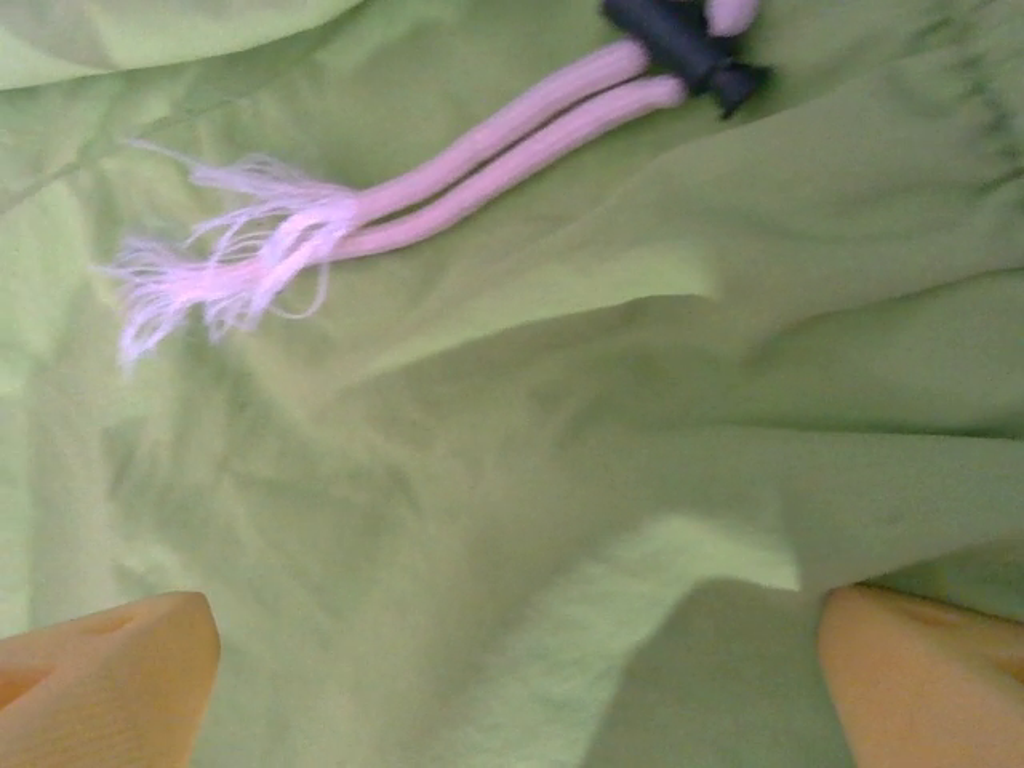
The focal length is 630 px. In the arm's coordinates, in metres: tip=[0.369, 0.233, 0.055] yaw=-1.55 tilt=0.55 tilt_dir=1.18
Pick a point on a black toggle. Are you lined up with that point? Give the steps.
Black toggle: at (680, 40)
Spot straight below the gripper: (568, 563)
Error right in the picture ≈ 0.013 m
Error up in the picture ≈ 0.084 m
Picture right, in the arm's axes = (cos(yaw), sin(yaw)) = (cos(-1.55), sin(-1.55)) = (0.021, -1.000)
Picture up, in the arm's axes = (-sin(yaw), cos(yaw)) = (1.000, 0.021)
Move = error right × picture right + error up × picture up = 0.013 × (0.021, -1.000) + 0.084 × (1.000, 0.021) = (0.084, -0.011) m
Goal = tip + move = (0.369, 0.233) + (0.084, -0.011) = (0.453, 0.222) m
Length of the move = √(0.084² + (-0.011)²) = 0.085 m
Lined up (within 0.02 m)? 0.085 ≥ 0.02, so no
